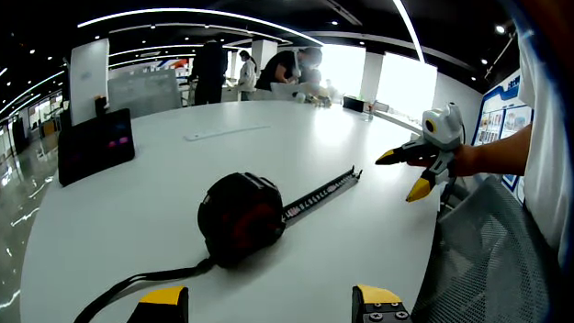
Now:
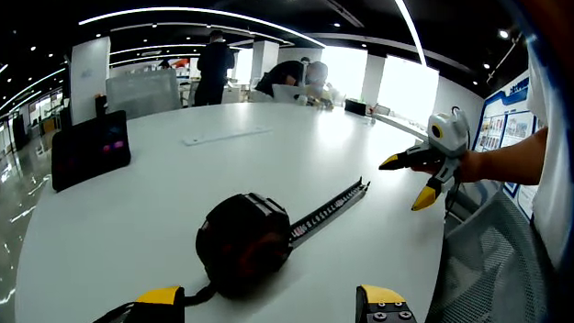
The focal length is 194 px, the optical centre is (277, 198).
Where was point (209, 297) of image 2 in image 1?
[208, 269]
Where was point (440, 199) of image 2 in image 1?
[435, 191]
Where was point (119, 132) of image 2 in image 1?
[125, 128]
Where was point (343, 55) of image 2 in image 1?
[342, 53]
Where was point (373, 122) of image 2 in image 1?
[370, 118]
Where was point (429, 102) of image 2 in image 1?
[428, 98]
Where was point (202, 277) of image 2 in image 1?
[202, 252]
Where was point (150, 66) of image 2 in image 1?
[149, 67]
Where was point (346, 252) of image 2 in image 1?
[338, 233]
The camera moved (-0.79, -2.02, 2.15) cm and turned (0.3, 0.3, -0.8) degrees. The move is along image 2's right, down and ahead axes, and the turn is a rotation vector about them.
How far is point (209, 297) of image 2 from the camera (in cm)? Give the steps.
In image 1: (208, 269)
Lens distortion: too large to triangulate
Depth ≈ 16.4 cm
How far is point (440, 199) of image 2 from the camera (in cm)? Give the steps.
In image 1: (435, 191)
Lens distortion: too large to triangulate
Depth ≈ 42.1 cm
